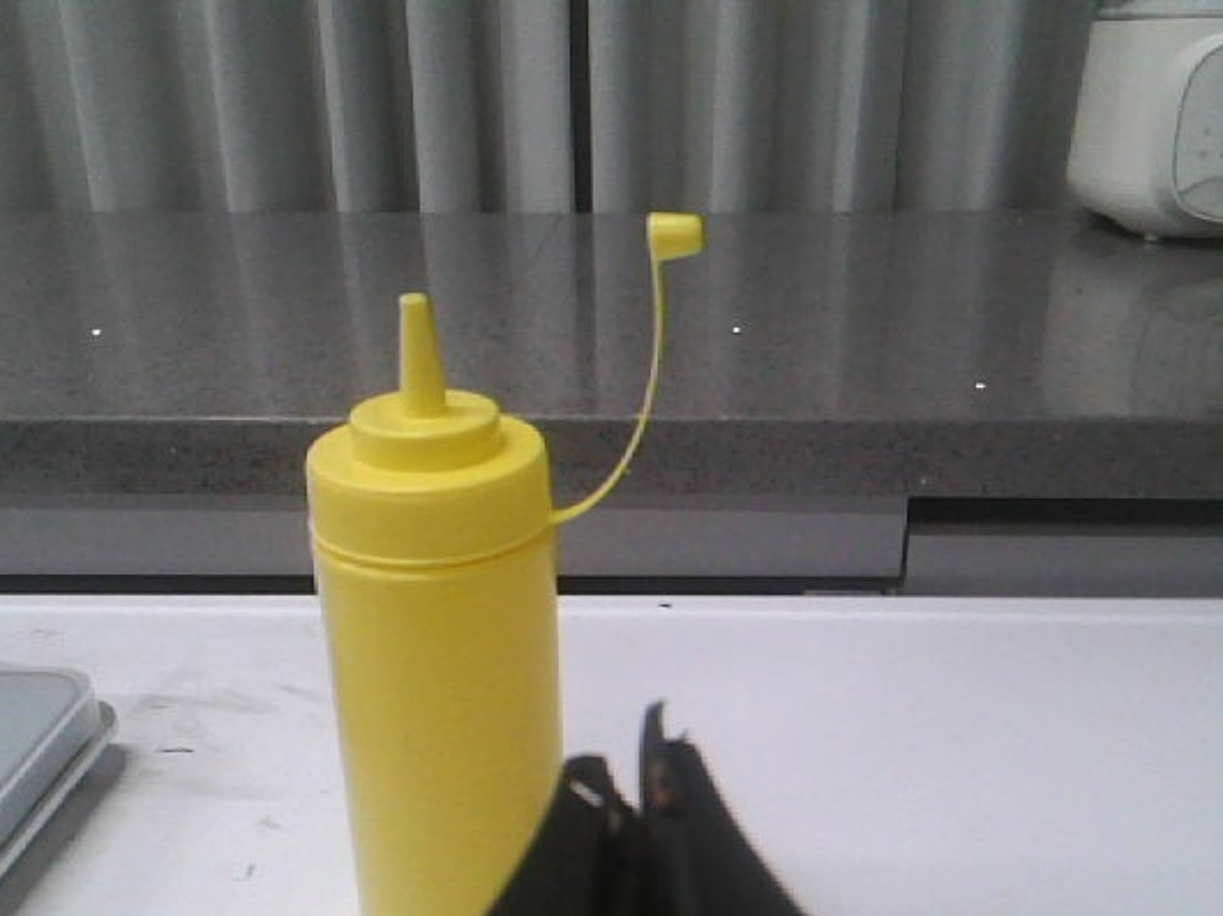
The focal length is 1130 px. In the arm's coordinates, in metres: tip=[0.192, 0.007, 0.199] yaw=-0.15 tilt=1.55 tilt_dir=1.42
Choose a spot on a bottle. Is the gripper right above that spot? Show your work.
Bottle: pixel (432, 513)
Spot straight below the gripper: below the image
Error right in the image ≈ -0.048 m
Error up in the image ≈ 0.152 m
Image right, in the arm's axes = (cos(yaw), sin(yaw)) = (cos(-0.15), sin(-0.15)) = (0.989, -0.149)
Image up, in the arm's axes = (-sin(yaw), cos(yaw)) = (0.149, 0.989)
Move = error right × image right + error up × image up = -0.048 × (0.989, -0.149) + 0.152 × (0.149, 0.989) = (-0.025, 0.157) m
Target = tip + move = (0.192, 0.007) + (-0.025, 0.157) = (0.167, 0.164) m
Length of the move = √((-0.025)² + 0.157²) = 0.159 m
Lined up (within 0.02 m)? 0.159 ≥ 0.02, so no
